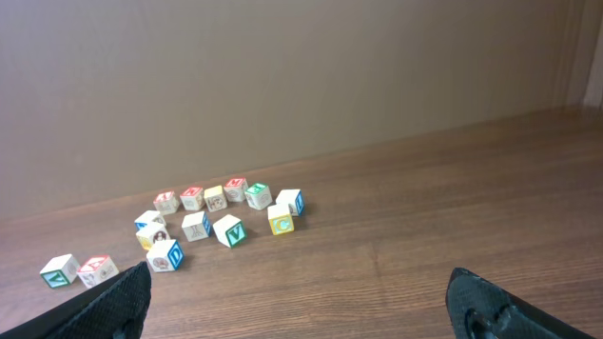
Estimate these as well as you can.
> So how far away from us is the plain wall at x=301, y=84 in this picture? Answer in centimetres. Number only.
56.7
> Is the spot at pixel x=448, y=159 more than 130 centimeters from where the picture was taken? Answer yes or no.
No
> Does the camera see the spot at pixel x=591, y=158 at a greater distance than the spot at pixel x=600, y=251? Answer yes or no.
Yes
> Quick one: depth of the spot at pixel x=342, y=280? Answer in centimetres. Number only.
33.0
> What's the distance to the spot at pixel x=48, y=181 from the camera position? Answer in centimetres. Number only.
64.5
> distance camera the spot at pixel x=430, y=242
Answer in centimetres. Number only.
35.2
